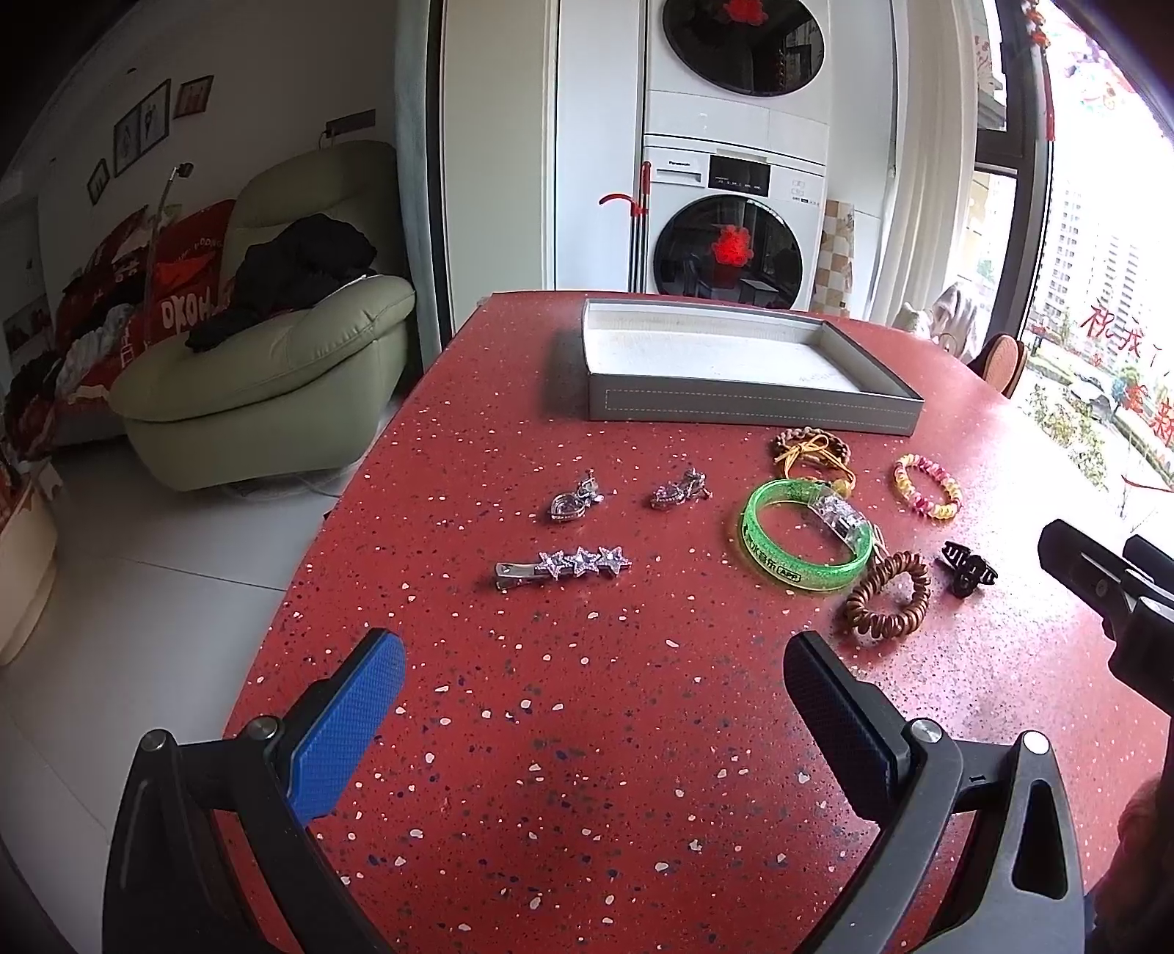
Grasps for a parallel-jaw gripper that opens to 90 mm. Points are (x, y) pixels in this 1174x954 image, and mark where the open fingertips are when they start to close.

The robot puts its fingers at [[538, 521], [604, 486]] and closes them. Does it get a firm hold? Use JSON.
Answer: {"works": true}

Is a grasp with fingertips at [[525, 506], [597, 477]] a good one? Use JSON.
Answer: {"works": false, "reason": "slips"}

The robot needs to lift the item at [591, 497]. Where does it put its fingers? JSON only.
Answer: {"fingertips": [[536, 520], [612, 492]]}

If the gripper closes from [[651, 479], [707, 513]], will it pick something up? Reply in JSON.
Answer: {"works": true}

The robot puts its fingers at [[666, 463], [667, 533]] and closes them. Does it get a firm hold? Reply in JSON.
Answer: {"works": true}

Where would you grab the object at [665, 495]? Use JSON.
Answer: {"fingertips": [[657, 479], [701, 514]]}

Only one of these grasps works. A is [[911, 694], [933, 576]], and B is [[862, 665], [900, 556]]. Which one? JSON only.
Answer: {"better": "B", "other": "slips"}

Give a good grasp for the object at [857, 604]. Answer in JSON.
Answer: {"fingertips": [[841, 639], [937, 590]]}

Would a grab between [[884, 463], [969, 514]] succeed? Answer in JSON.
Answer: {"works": true}

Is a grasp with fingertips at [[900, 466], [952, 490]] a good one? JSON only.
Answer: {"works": false, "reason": "too_narrow"}

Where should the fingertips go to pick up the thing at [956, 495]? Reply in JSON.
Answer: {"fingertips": [[883, 460], [971, 516]]}

